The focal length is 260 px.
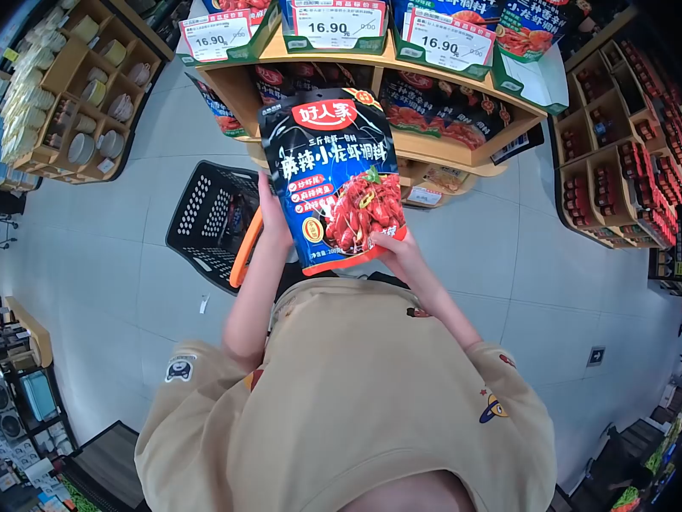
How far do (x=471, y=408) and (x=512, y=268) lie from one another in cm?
160.7

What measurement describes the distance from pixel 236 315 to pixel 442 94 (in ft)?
2.151

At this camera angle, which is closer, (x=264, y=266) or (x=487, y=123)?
(x=264, y=266)

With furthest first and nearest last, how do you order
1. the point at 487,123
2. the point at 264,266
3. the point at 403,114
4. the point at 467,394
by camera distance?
the point at 403,114, the point at 487,123, the point at 264,266, the point at 467,394

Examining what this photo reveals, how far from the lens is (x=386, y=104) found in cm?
65.5

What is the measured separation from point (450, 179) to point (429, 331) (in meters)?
0.837

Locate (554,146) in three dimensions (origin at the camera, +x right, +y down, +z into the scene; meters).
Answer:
(1.653, -0.861, 1.377)

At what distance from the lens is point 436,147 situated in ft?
2.430

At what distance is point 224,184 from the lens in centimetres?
114.7

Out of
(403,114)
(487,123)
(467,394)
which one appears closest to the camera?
(467,394)

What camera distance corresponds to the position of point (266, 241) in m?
0.371

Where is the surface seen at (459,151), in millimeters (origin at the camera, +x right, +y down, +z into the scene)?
(381, -336, 733)

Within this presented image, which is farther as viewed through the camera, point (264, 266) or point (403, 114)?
point (403, 114)

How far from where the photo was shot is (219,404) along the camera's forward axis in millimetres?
187

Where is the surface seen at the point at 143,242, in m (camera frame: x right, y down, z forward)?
(-1.401, -0.111, 1.473)

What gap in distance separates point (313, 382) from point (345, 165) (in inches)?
10.09

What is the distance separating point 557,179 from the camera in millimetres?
1397

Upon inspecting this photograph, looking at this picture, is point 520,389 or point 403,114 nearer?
point 520,389

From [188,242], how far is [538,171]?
2226 mm

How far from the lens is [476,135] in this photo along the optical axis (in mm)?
628

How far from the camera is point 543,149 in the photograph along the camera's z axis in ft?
4.556

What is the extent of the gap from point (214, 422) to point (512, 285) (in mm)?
1774

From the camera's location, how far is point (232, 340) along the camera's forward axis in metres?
0.350
